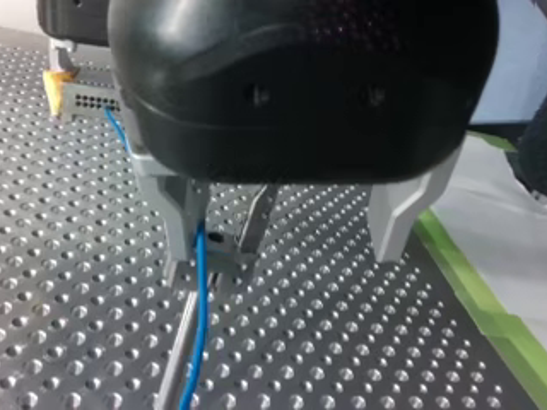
<question>Given the clip @ (224,251) and the surface at (67,204), return the one closer to the camera.</question>
<answer>The clip @ (224,251).</answer>
<question>How far away does the surface at (35,270) sit from the point where this was shot (centimetres)?</question>
<answer>Approximately 31.2 cm.</answer>
<question>Which is at less depth: the surface at (431,277) or the surface at (349,388)?</question>
<answer>The surface at (349,388).</answer>
<question>Which one is closer up, the surface at (286,70) or the surface at (470,310)?</question>
<answer>The surface at (286,70).</answer>
<question>how far the surface at (470,310) from the clip @ (224,251)
[centimetres]</question>
<answer>Approximately 30.6 cm.</answer>
<question>In the actual world, the surface at (23,164) is how far from the surface at (431,277) (centimetres)?</question>
<answer>Approximately 34.5 cm.</answer>
